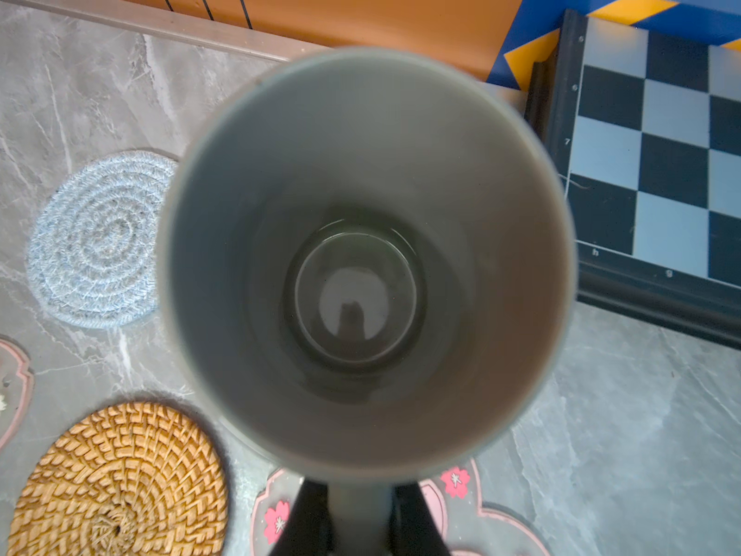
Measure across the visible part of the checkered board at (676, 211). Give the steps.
Physical size ≈ 15.9 cm
Opposite edges: (650, 319), (716, 46)
Apparent size = √((716 - 650)² + (319 - 46)²) = 281 px
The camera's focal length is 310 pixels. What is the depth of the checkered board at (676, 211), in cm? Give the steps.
Distance from the camera = focal length × physical size / apparent size = 310 × 15.9 / 281 = 17.5 cm
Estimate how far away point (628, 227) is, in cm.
16.0
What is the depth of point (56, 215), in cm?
19.5
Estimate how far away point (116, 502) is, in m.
0.16
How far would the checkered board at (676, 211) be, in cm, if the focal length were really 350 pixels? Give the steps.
Distance from the camera = focal length × physical size / apparent size = 350 × 15.9 / 281 = 19.8 cm
